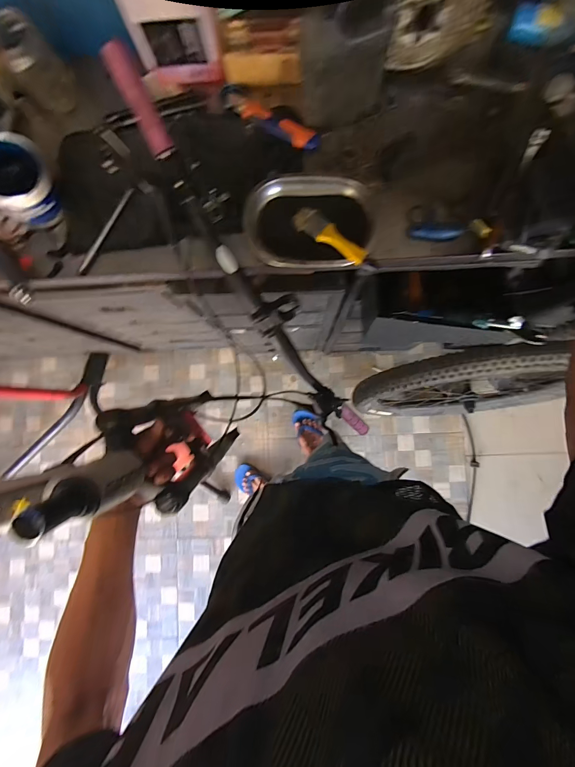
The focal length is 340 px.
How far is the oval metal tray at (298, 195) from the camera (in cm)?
56.5
